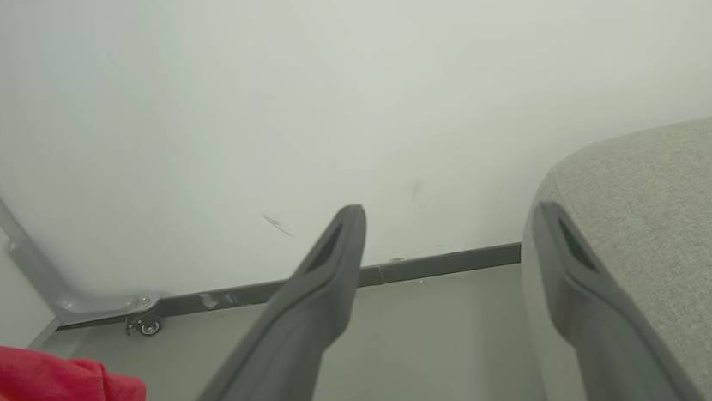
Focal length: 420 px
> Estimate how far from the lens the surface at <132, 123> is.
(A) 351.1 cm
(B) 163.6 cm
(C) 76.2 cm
(C)
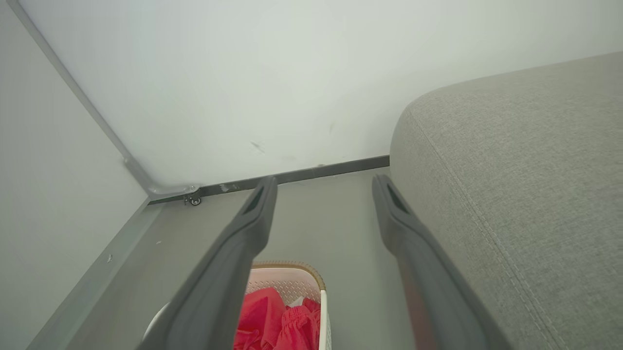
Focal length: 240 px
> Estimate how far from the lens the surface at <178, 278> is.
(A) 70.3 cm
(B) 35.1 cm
(A)
